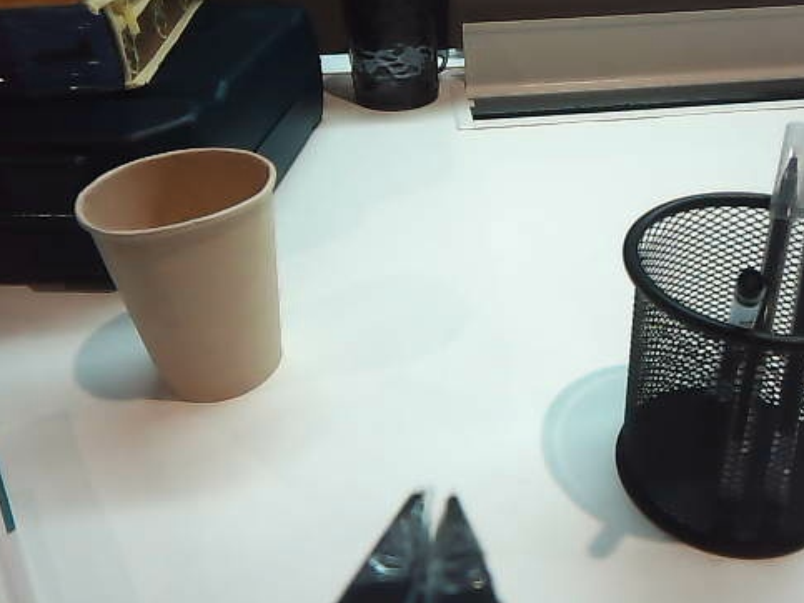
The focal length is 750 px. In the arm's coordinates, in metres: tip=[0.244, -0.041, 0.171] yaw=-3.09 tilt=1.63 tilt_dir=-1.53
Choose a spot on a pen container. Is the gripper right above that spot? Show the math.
Pen container: pixel (729, 453)
Spot straight below the gripper: below the image
Offset right in the image ≈ 0.076 m
Offset up in the image ≈ 0.121 m
Image right, in the arm's axes = (cos(yaw), sin(yaw)) = (cos(-3.09), sin(-3.09)) = (-0.999, -0.052)
Image up, in the arm's axes = (-sin(yaw), cos(yaw)) = (0.052, -0.999)
Move = offset right × image right + offset up × image up = 0.076 × (-0.999, -0.052) + 0.121 × (0.052, -0.999) = (-0.070, -0.125) m
New position = tip + move = (0.244, -0.041) + (-0.070, -0.125) = (0.174, -0.166) m
Length of the move = √((-0.070)² + (-0.125)²) = 0.143 m
Lined up (within 0.02 m)? 0.143 ≥ 0.02, so no
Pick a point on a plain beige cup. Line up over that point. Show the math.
Plain beige cup: pixel (218, 275)
Spot straight below the gripper: below the image
Offset right in the image ≈ -0.109 m
Offset up in the image ≈ 0.193 m
Image right, in the arm's axes = (cos(yaw), sin(yaw)) = (cos(-3.09), sin(-3.09)) = (-0.999, -0.052)
Image up, in the arm's axes = (-sin(yaw), cos(yaw)) = (0.052, -0.999)
Move = offset right × image right + offset up × image up = -0.109 × (-0.999, -0.052) + 0.193 × (0.052, -0.999) = (0.119, -0.187) m
New position = tip + move = (0.244, -0.041) + (0.119, -0.187) = (0.363, -0.228) m
Length of the move = √(0.119² + (-0.187)²) = 0.222 m
Already lined up (within 0.02 m)? 0.222 ≥ 0.02, so no
